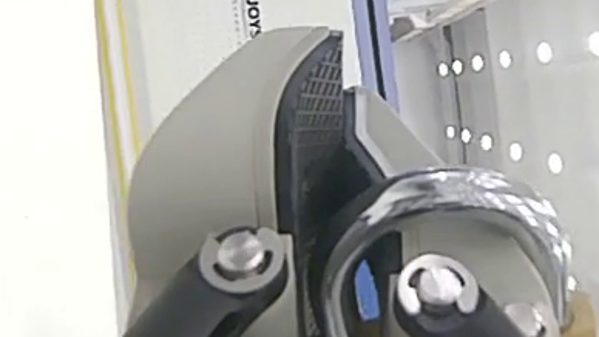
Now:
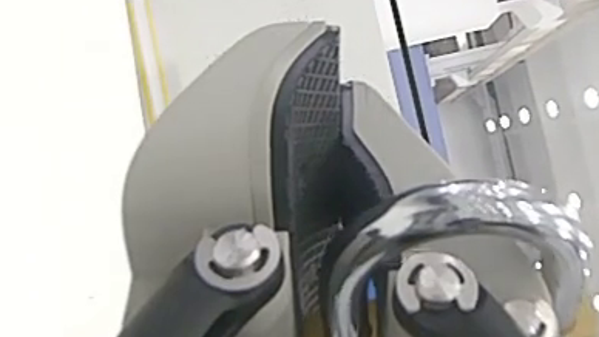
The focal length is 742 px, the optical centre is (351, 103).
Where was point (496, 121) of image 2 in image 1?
[449, 65]
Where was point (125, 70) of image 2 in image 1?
out of view
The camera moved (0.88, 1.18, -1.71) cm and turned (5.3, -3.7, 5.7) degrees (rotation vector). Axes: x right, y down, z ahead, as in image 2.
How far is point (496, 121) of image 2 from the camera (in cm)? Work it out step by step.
Match in image 1: (449, 65)
Lens distortion: small
With the camera's turn undone = (449, 65) rotated by (-5.3, 3.7, -5.7) degrees = (497, 122)
Parallax in x = 497 - 496 = 1 px, too small to triangulate
Estimated depth ≈ 1047.9 cm
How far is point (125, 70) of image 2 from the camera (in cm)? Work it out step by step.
Match in image 1: out of view, so can't triangulate
Estimated depth ≈ 65.7 cm
